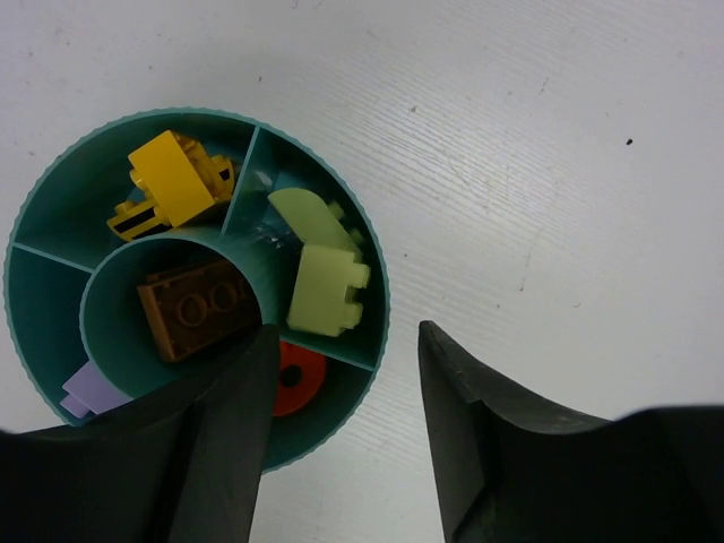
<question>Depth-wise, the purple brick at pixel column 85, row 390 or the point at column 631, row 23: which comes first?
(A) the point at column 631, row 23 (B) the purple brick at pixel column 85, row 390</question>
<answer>B</answer>
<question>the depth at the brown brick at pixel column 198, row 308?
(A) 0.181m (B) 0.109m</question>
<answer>A</answer>
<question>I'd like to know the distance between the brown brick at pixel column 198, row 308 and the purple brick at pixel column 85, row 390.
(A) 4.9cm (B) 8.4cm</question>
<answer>A</answer>
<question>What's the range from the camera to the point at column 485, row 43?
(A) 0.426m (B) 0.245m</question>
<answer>B</answer>
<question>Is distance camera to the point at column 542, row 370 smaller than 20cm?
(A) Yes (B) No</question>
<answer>B</answer>
